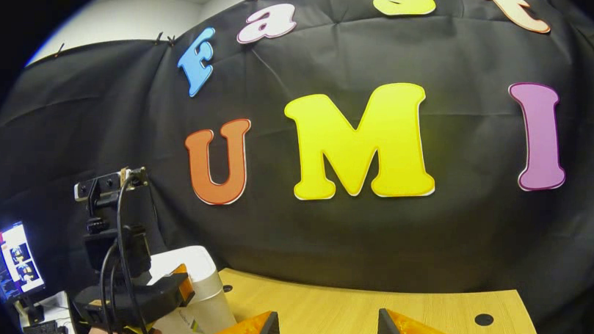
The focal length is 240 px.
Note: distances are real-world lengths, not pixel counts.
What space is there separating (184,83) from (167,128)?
24.5 cm

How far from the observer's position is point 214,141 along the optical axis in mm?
800

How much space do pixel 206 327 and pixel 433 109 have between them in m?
0.71

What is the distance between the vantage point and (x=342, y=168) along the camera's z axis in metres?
0.59

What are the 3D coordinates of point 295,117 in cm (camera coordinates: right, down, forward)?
(-0.7, -15.6, 64.4)

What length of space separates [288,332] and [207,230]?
0.53m

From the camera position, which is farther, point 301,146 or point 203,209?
point 203,209

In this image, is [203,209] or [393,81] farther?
[203,209]

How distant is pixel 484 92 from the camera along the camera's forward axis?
0.41m

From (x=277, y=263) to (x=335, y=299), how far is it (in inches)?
9.39

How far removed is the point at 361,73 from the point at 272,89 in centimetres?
26.4

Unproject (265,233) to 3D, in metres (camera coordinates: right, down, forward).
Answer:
(-0.104, 0.236, 0.713)

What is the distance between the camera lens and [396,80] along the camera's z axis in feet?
1.69

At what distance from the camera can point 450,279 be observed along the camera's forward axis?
19.09 inches

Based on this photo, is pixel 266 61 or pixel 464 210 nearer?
pixel 464 210

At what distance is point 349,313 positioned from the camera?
0.52m

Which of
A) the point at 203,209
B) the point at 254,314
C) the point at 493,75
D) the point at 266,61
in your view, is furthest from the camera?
the point at 203,209

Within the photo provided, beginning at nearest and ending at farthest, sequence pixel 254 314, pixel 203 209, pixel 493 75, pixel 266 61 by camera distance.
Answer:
pixel 493 75, pixel 254 314, pixel 266 61, pixel 203 209

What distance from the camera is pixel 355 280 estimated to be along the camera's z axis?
24.24 inches

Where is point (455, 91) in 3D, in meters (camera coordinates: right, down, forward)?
(0.360, -0.228, 0.445)

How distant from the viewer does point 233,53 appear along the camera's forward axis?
775 mm

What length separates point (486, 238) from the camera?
42.4 centimetres

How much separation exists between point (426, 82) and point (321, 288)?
0.76 meters
